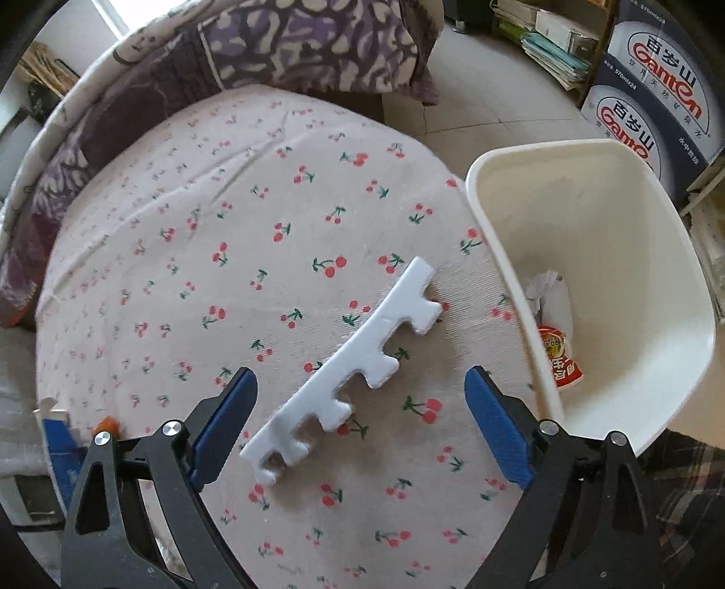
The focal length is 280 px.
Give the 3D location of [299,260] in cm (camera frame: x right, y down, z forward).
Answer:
(-3.5, -2.0, 15.2)

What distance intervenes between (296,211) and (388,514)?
178mm

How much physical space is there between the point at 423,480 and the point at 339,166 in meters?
0.185

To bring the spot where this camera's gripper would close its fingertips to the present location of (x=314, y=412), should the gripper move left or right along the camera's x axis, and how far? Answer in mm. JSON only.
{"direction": "left", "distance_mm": 22}

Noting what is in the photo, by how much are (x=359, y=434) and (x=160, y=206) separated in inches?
9.18

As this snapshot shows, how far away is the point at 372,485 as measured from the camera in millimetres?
115

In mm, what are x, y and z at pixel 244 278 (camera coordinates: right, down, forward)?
(-70, -10, 155)

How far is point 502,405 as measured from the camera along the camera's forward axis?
8.1cm

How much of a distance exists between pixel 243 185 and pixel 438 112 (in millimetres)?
539

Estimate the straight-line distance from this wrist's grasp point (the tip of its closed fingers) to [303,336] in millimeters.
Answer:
37

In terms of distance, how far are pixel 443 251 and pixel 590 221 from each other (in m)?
0.258

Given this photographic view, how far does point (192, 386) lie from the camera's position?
0.468 feet

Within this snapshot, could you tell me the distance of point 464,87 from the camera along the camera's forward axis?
53.3 cm

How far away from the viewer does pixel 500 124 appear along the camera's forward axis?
1.581ft

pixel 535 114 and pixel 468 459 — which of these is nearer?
pixel 468 459

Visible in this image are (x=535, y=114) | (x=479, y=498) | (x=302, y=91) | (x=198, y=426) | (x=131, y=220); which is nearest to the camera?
(x=198, y=426)

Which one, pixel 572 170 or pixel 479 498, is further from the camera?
pixel 572 170

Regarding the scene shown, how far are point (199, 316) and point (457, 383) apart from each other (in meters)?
0.153

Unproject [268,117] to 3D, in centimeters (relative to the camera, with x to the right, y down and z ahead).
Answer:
(-8.3, -15.8, 20.0)

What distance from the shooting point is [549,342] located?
30.3 centimetres

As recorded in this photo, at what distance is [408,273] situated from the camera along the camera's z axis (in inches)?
5.01

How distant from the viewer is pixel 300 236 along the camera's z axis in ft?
0.513

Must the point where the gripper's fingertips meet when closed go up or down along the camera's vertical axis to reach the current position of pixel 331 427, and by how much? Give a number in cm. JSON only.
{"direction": "down", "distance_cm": 2.0}

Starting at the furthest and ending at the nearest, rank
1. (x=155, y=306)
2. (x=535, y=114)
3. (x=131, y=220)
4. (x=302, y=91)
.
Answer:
(x=535, y=114)
(x=302, y=91)
(x=131, y=220)
(x=155, y=306)

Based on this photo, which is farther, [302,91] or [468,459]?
[302,91]

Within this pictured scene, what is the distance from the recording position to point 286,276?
5.93 inches

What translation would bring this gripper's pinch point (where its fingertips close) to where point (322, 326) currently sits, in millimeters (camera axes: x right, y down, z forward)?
(-21, -21, 10)
